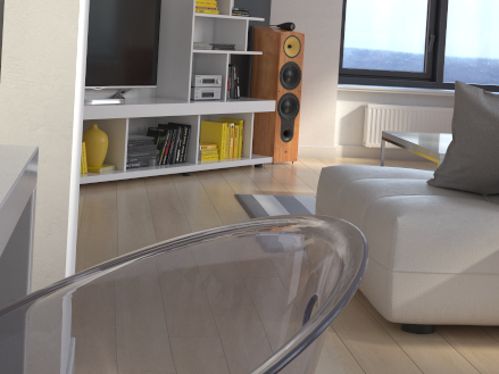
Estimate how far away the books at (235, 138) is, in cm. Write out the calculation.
Opposite edges: (233, 118), (231, 158)
Physical size ≈ 29.3 cm
Size in the image = √((233 - 231)² + (158 - 118)²) = 40 px
Focal length ≈ 1010 px
Depth = focal length × physical size / size in the image = 1010 × 29.3 / 40 = 739.8 cm
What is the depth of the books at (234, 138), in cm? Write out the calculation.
Opposite edges: (232, 118), (230, 158)
Physical size ≈ 29.2 cm
Size in the image = √((232 - 230)² + (158 - 118)²) = 40 px
Depth = focal length × physical size / size in the image = 1010 × 29.2 / 40 = 737.3 cm
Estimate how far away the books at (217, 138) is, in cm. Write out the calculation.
Opposite edges: (219, 122), (219, 159)
Physical size ≈ 26.6 cm
Size in the image = 159 - 122 = 37 px
Depth = focal length × physical size / size in the image = 1010 × 26.6 / 37 = 726.1 cm
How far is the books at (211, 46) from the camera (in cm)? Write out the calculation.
Opposite edges: (192, 45), (235, 47)
Physical size ≈ 31.0 cm
Size in the image = √((235 - 192)² + (47 - 45)²) = 43 px
Depth = focal length × physical size / size in the image = 1010 × 31.0 / 43 = 728.1 cm
